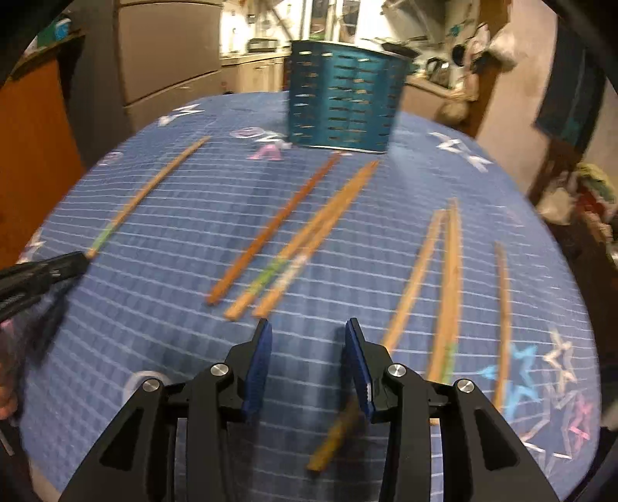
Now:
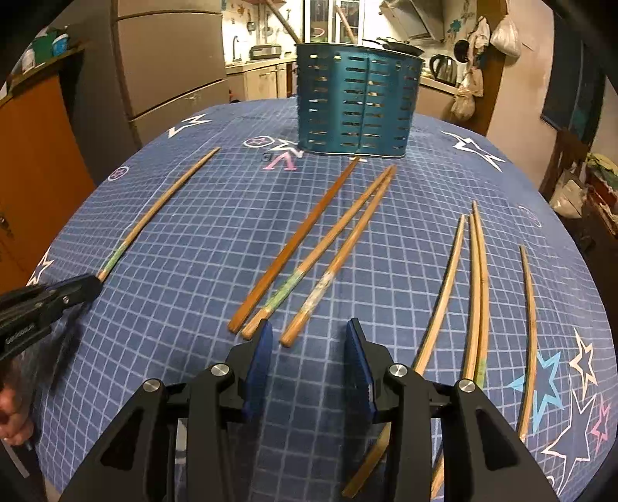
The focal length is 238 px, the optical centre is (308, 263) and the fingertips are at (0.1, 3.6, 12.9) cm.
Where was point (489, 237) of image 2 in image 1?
[465, 232]
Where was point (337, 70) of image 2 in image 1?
[327, 67]
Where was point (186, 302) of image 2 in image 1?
[170, 278]
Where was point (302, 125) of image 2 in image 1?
[291, 119]
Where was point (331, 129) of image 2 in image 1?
[318, 123]
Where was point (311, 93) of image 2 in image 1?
[300, 88]
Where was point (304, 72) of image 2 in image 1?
[296, 67]
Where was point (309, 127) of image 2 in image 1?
[297, 121]
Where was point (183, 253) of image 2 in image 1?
[169, 233]
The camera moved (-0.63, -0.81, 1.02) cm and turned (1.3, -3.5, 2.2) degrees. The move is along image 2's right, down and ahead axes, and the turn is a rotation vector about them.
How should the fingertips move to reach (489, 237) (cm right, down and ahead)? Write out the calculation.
Match in image 1: (465, 232)
Lens distortion: too large to triangulate
Depth ≈ 17.9 cm
Right of the camera ≈ 17.4 cm
Down from the camera ≈ -2.5 cm
From the fingertips = (right, down, depth) - fingertips = (17.4, -2.5, 17.9) - (0.1, 3.6, 12.9) = (17.3, -6.1, 5.0) cm
If I closed now, would that point be between the fingertips? no
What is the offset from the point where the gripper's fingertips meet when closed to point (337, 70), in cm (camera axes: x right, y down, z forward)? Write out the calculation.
Match in image 1: (327, 67)
Lens distortion: too large to triangulate
Depth ≈ 18.6 cm
Right of the camera ≈ 3.1 cm
Down from the camera ≈ -20.2 cm
From the fingertips = (right, down, depth) - fingertips = (3.1, -20.2, 18.6) - (0.1, 3.6, 12.9) = (3.0, -23.8, 5.7) cm
If I closed now, would that point be between the fingertips? no
